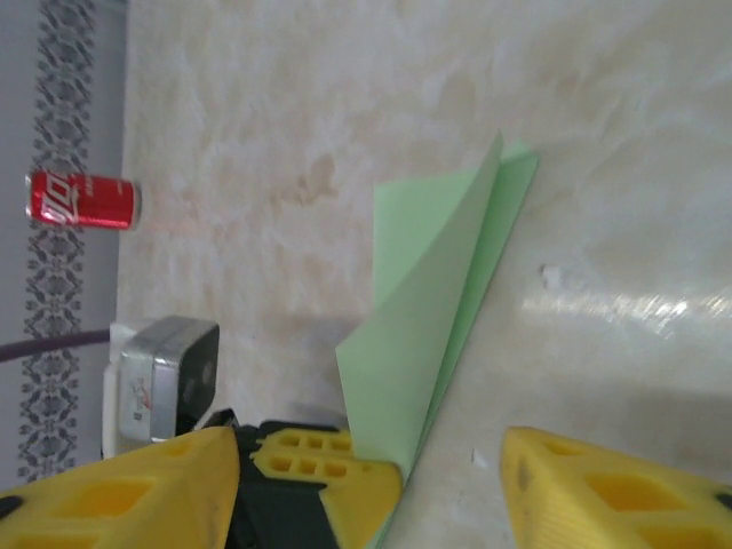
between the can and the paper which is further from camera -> can
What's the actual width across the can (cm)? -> 6.2
